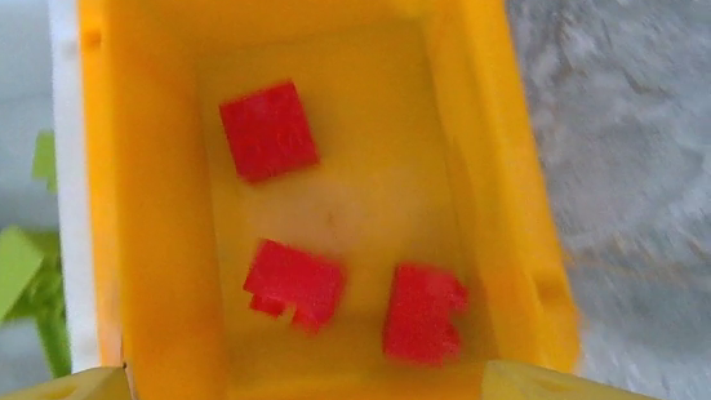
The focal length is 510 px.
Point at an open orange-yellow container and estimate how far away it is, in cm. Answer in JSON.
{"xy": [145, 223], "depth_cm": 15.3}
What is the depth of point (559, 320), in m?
0.119
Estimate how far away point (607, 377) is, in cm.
18.6
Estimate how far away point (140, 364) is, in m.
0.137
